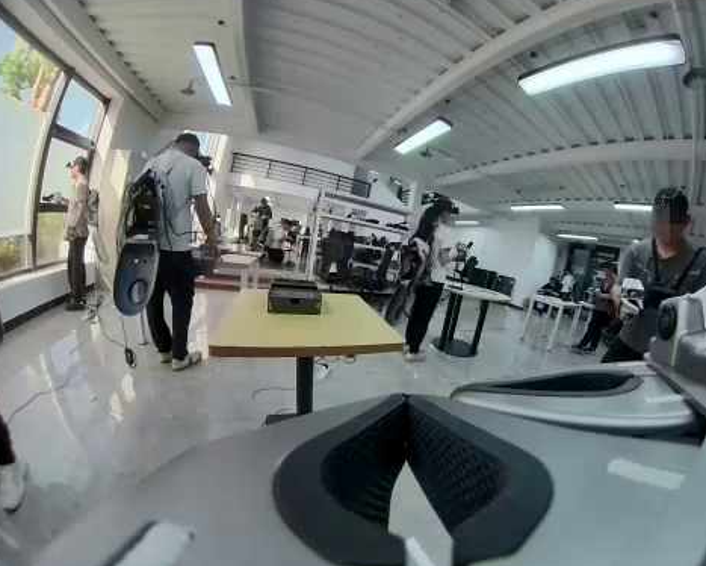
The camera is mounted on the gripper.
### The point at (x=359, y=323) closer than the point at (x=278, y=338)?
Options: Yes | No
No

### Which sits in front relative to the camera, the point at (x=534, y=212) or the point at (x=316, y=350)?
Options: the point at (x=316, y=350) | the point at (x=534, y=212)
the point at (x=316, y=350)

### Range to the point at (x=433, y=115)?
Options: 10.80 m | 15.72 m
10.80 m

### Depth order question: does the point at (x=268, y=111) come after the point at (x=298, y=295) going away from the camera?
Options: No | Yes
Yes

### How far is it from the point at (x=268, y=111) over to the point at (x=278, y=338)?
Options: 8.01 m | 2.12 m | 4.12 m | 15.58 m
15.58 m

